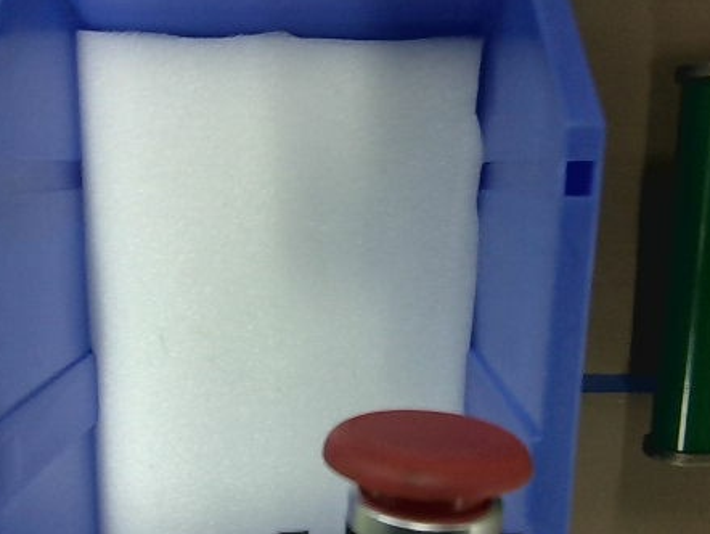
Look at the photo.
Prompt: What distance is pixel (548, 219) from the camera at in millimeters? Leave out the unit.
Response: 237

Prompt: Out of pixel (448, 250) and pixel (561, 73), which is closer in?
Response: pixel (561, 73)

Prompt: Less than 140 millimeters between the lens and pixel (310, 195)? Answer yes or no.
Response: No

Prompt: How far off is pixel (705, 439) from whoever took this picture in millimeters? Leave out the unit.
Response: 307

